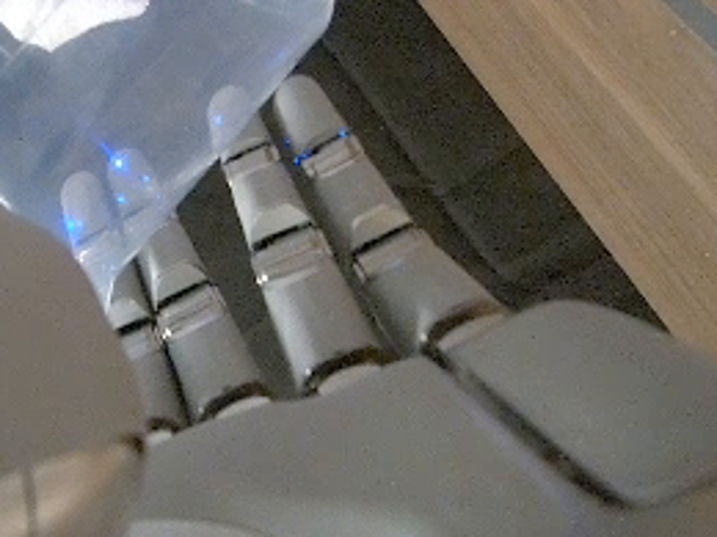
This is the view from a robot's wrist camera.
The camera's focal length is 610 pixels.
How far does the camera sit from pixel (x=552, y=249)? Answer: 55.7cm from the camera.
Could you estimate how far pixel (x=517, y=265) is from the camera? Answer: 55.8cm.
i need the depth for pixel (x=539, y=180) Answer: Pixel (x=539, y=180) sits about 57.7cm away.
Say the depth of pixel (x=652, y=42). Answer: Its depth is about 34.9cm.
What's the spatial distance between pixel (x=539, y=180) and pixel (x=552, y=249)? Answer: My estimate is 5.6cm.
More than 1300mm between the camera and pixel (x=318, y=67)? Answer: No
